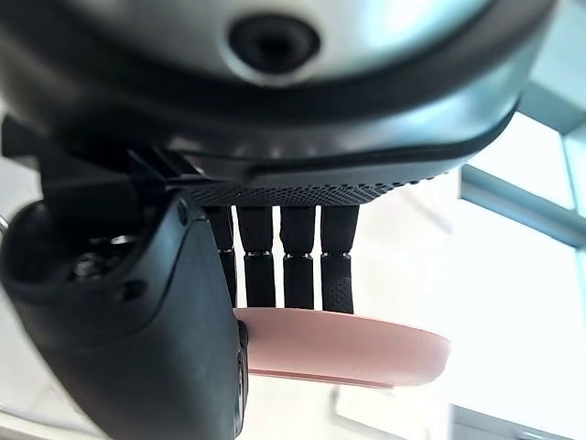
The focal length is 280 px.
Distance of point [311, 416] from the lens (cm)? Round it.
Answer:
60
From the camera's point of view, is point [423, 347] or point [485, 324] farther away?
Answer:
point [485, 324]
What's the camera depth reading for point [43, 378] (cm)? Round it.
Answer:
57
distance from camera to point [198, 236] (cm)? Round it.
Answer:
6
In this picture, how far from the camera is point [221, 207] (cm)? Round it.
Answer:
12
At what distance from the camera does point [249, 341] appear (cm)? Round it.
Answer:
10
